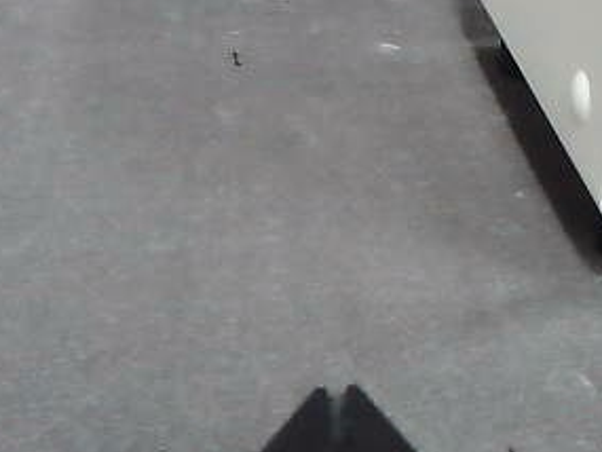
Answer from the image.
The spot at pixel (303, 123) — depth?
Answer: 0.417 meters.
distance from the spot at pixel (197, 438) to the spot at pixel (24, 142)?
Answer: 0.177 meters.
Q: distance between the spot at pixel (565, 326) and the spot at pixel (379, 176)?
Answer: 0.104 meters.
The spot at pixel (197, 438) is how far from the camera?
Answer: 0.273 meters.
Which has the larger depth value, the spot at pixel (421, 13) or the spot at pixel (379, 176)?
Answer: The spot at pixel (421, 13).
